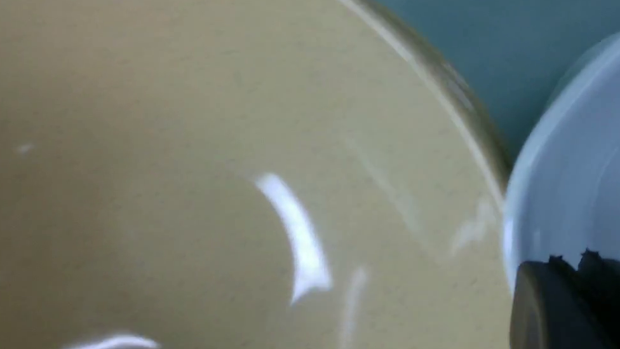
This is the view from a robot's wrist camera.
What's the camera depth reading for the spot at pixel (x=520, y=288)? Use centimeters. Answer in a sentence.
The spot at pixel (x=520, y=288) appears at a camera distance of 11.2 cm.

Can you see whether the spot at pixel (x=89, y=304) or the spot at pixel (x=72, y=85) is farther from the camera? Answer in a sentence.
Of the spot at pixel (x=89, y=304) and the spot at pixel (x=72, y=85), the more remote from the camera is the spot at pixel (x=89, y=304).

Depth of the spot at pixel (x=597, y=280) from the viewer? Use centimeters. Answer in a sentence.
The spot at pixel (x=597, y=280) sits 10.2 cm from the camera.

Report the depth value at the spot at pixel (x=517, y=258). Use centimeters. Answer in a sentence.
The distance from the camera to the spot at pixel (x=517, y=258) comes out to 12.7 cm.

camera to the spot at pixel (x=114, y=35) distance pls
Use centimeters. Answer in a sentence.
The spot at pixel (x=114, y=35) appears at a camera distance of 18.8 cm.

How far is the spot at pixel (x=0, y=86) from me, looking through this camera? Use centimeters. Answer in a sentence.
The spot at pixel (x=0, y=86) has a depth from the camera of 20.1 cm.

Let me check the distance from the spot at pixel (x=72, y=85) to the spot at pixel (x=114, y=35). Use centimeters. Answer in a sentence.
Taking depth into account, the spot at pixel (x=72, y=85) and the spot at pixel (x=114, y=35) are 3.0 cm apart.

